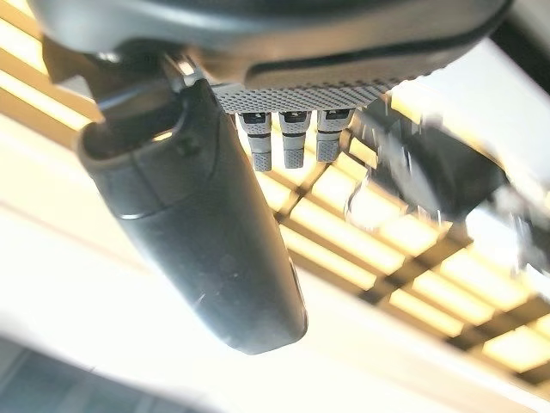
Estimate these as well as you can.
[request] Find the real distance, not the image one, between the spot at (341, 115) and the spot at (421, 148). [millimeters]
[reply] ~135 millimeters
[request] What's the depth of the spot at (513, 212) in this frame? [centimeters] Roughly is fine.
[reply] ~27 centimeters
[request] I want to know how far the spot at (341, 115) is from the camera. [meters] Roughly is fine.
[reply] ~0.13 meters
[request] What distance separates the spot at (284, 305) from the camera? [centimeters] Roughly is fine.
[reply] ~8 centimeters
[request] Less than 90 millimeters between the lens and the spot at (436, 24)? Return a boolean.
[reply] true
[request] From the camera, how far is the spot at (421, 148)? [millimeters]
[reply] ~226 millimeters
